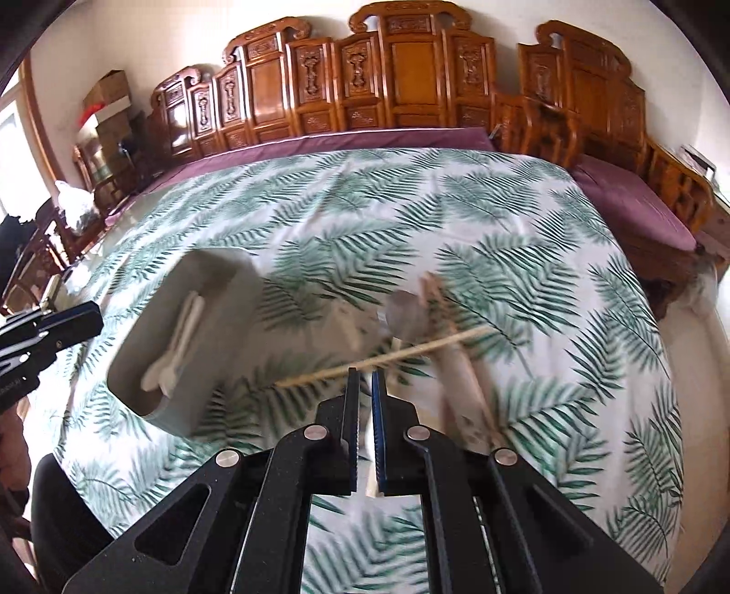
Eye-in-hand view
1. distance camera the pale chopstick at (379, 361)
24.2 cm
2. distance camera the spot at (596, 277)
26.6 cm
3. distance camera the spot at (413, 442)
7.7 cm
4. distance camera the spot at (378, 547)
14.5 cm
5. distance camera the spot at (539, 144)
51.0 cm
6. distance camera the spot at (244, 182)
56.1 cm
